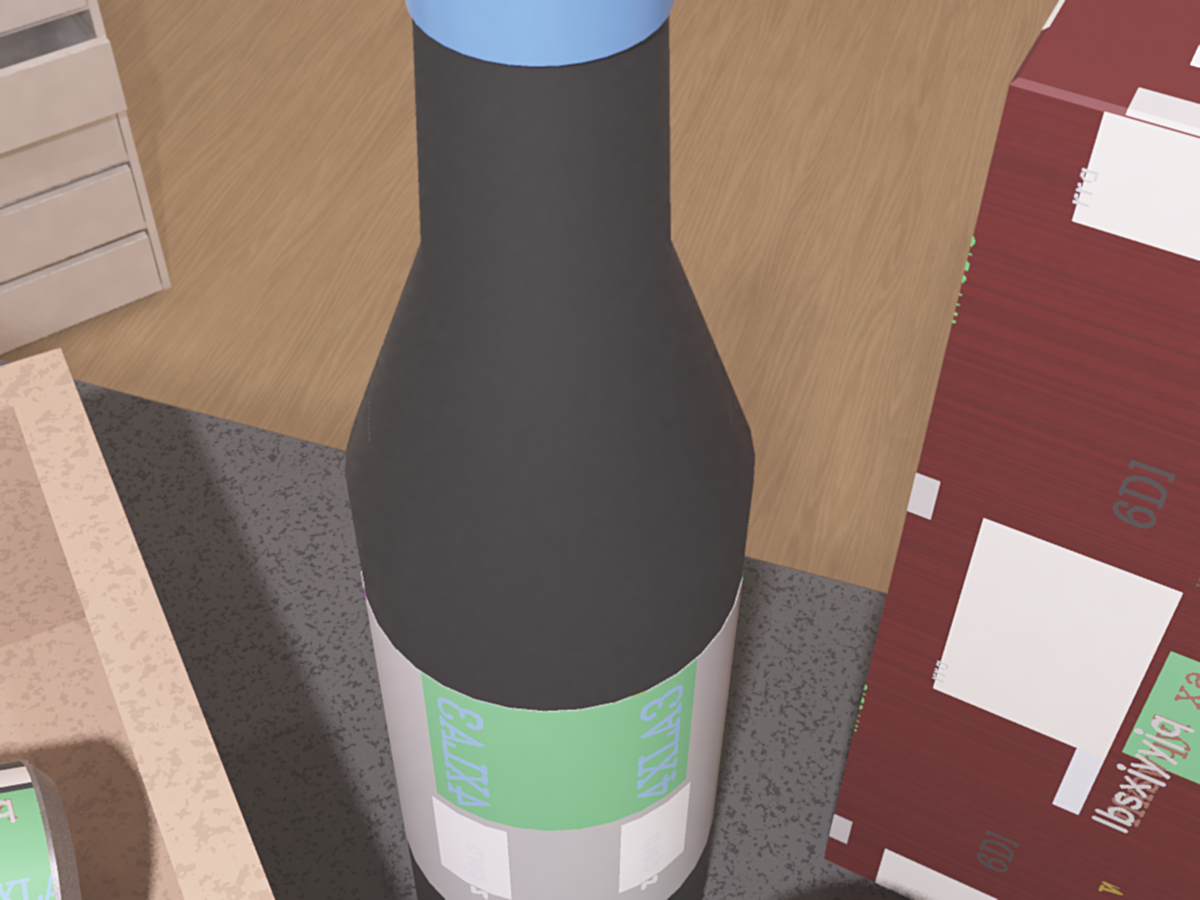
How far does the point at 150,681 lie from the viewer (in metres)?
0.28

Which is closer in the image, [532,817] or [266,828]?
[532,817]

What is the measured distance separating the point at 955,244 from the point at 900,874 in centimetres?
166.2

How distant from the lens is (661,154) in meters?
0.18

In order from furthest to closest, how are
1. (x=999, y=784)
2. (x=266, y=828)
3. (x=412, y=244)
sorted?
(x=412, y=244) > (x=266, y=828) > (x=999, y=784)

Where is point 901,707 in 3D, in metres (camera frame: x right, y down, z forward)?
(0.055, 0.047, 0.285)

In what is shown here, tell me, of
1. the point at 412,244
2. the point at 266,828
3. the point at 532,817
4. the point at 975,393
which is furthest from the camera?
the point at 412,244

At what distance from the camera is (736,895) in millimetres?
330

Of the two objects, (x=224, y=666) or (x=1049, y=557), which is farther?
(x=224, y=666)

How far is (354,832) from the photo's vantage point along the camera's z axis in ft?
1.11

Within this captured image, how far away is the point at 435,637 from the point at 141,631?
0.09m

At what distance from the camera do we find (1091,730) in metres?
0.26

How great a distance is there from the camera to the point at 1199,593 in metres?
0.23

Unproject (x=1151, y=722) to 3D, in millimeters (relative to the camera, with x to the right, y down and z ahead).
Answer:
(90, 45, 255)

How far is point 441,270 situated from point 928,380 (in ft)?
5.27

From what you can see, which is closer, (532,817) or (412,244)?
(532,817)

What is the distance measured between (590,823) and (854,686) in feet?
0.43

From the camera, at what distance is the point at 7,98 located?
1503mm

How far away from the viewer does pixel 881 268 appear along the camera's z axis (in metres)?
1.88

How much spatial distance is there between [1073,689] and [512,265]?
132 millimetres

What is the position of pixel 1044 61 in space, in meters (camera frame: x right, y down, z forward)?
(0.055, -0.048, 0.191)

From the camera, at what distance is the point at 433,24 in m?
0.16

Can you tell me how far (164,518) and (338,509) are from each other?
0.145 ft
